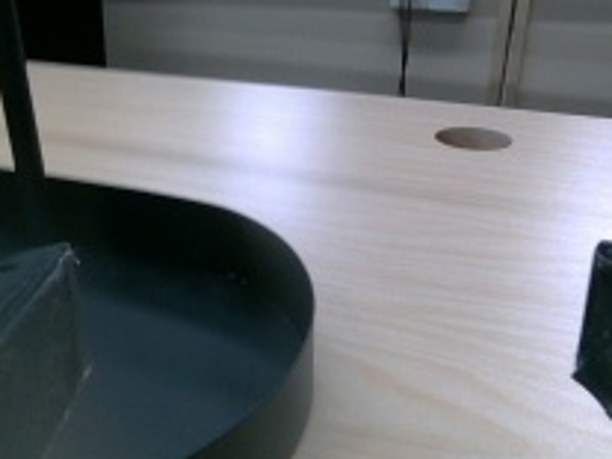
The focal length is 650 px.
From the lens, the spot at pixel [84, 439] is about 17.7 cm away.
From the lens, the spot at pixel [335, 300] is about 25.4 cm away.
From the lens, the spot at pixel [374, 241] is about 29.9 cm away.
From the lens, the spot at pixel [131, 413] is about 18.7 cm away.
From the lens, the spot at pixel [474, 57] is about 140.4 cm away.
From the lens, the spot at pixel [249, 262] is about 24.7 cm away.
